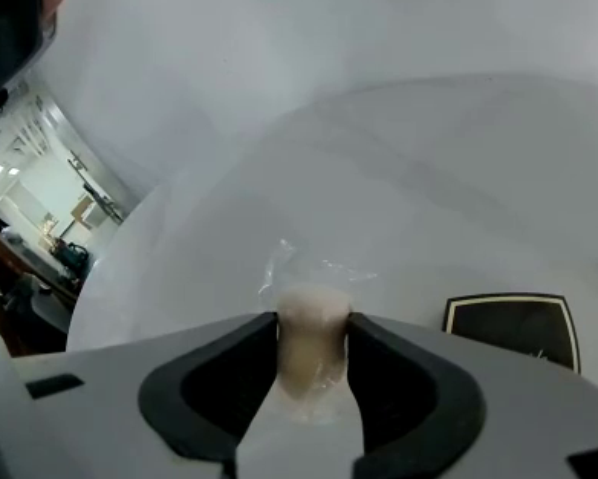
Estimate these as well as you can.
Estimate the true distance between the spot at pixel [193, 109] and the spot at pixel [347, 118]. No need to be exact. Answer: 55 cm
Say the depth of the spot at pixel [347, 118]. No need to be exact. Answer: 31 cm
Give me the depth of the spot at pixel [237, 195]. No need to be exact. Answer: 31 cm
